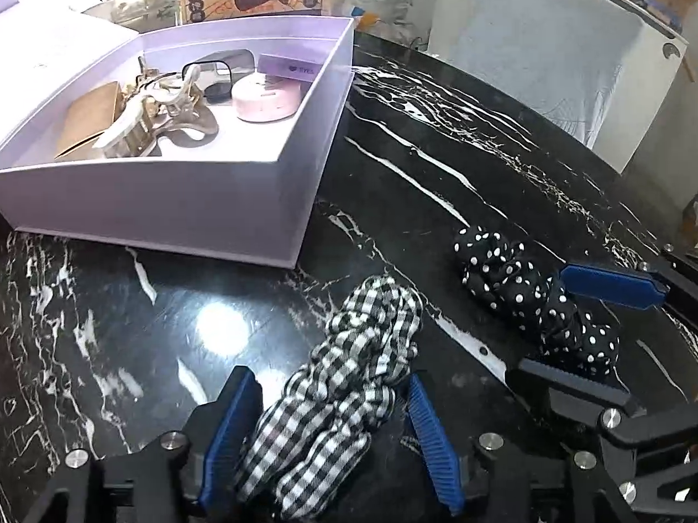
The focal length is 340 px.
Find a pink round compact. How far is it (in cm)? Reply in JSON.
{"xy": [261, 99], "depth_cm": 19.3}
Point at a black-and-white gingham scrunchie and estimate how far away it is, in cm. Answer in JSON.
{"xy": [306, 443], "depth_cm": 9.5}
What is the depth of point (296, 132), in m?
0.12
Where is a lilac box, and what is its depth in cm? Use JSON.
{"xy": [245, 186], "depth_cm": 11.3}
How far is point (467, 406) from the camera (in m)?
0.12
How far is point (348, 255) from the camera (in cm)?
15.6
